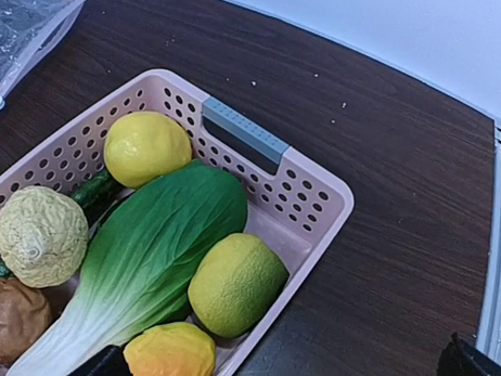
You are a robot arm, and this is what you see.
Query: Would nudging the lemon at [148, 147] a little to the left in the camera's view make the gap between the lemon and the gripper larger or smaller? Answer in JSON.
Result: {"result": "larger"}
Query: If the gripper must avoid moving toward the lemon, should it shift right or left in the camera image? Answer in JSON.
Result: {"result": "right"}
